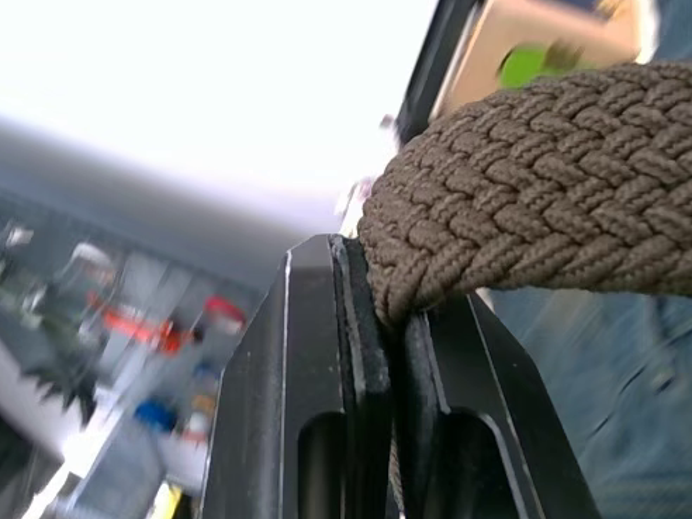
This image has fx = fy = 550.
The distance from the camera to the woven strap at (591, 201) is 6 centimeters.
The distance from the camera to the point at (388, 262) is 7 centimeters.
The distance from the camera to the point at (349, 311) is 7 centimeters.
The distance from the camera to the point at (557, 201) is 6 centimeters.
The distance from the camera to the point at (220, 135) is 87 centimeters.
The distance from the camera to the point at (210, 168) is 92 centimeters.
